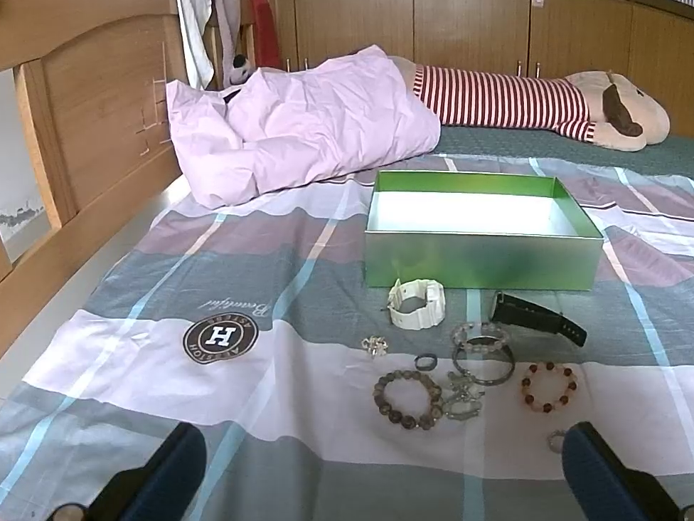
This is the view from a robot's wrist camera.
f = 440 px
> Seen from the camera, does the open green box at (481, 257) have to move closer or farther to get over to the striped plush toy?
Farther
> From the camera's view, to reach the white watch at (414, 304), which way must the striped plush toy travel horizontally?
Left
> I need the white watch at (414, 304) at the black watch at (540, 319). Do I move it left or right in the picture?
Right
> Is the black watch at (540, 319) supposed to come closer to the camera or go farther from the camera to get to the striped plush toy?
Farther
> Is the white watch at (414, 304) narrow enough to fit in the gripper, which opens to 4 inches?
Yes
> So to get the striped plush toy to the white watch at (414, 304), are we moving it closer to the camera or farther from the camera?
Closer
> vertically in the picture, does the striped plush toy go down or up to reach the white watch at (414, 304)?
Down
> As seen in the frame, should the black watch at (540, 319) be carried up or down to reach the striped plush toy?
Up
